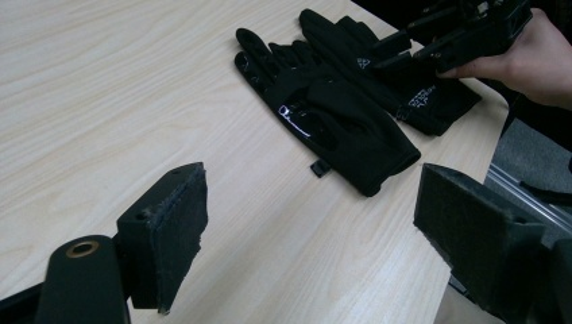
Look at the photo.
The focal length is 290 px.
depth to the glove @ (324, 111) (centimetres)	27.8
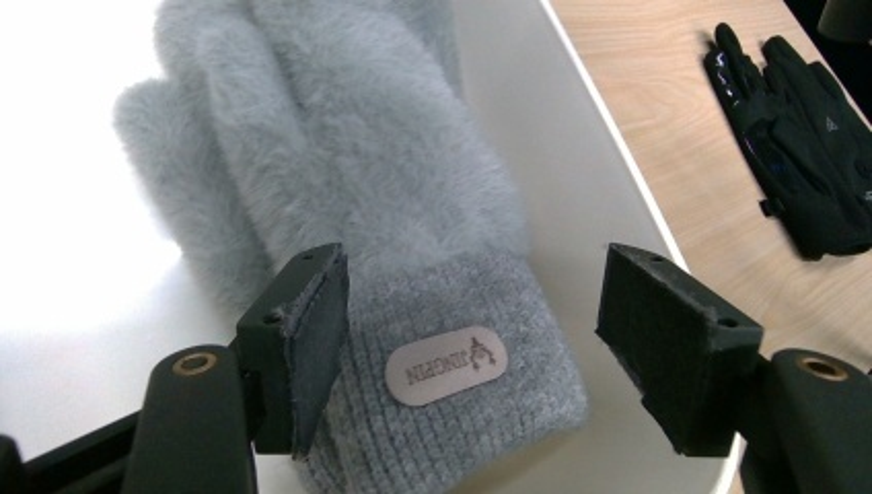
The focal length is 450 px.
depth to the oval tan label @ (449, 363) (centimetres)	12.3
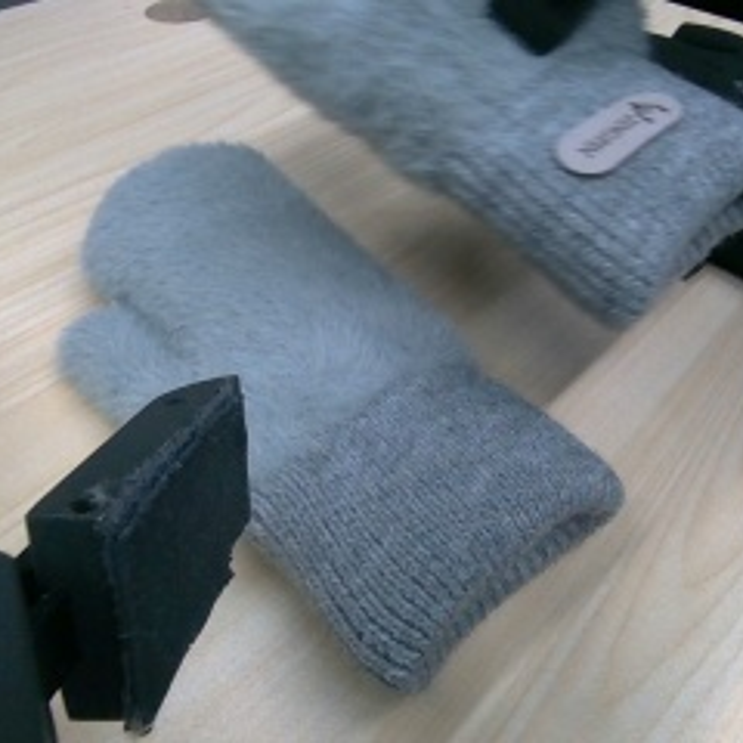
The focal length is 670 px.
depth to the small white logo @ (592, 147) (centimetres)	18.8
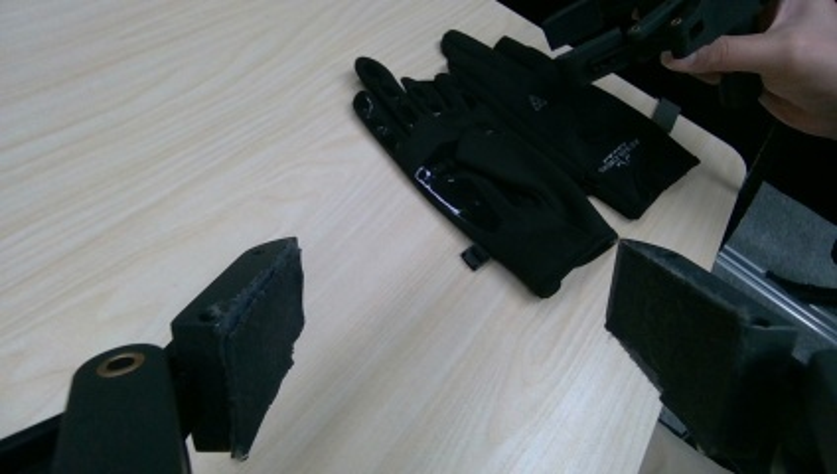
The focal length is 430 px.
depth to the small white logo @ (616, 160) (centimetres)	32.1
